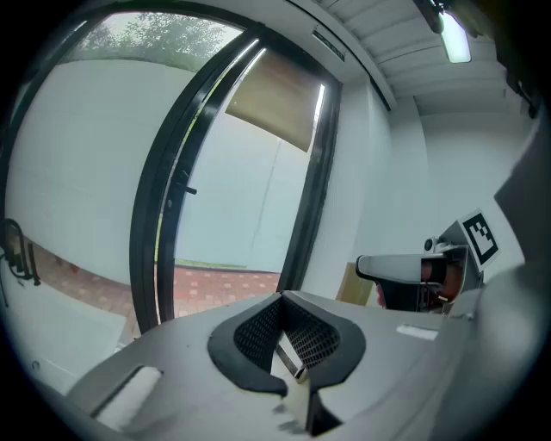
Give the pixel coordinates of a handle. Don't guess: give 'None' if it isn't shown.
(188, 189)
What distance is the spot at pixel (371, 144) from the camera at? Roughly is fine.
~679 mm.
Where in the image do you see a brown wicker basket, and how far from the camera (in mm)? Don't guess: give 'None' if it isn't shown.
None
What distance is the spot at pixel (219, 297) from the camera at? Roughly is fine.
~1461 mm.
